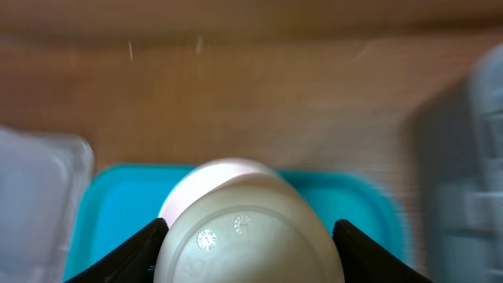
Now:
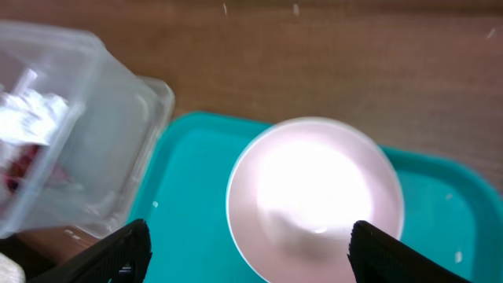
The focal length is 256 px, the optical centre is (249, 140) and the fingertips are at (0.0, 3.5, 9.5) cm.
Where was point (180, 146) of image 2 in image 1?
[105, 203]
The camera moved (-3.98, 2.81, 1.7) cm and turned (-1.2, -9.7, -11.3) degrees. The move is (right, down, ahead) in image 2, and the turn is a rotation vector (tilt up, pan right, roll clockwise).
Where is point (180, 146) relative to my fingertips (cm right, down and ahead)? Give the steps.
Same point in image 1: (105, 203)
Lens distortion: small
Without the rotation = (105, 203) rotated by (1.2, 9.7, 11.3) degrees = (150, 170)
Disparity in x = 150 - 180 = -30 px
Pixels from centre = 150 - 249 = -99 px
Depth = (focal length * move right - pixels from centre * move ahead) / disparity = (256 * (-3.98) - (-99) * 1.7) / (-30) = (-1018.88 - (-168.3)) / (-30) = -850.58 / (-30) = 28.4 cm
Right of the camera = (x - centre x) * depth / focal length = (180 - 249) * 28.4 / 256 = -7.7 cm
Down from the camera = (y - centre y) * depth / focal length = (146 - 140) * 28.4 / 256 = 0.7 cm
From the fingertips = (right, down, depth) - fingertips = (-7.7, 0.7, 28.4) - (0.0, 3.5, 9.5) = (-7.7, -2.8, 18.9) cm
Between the fingers? no
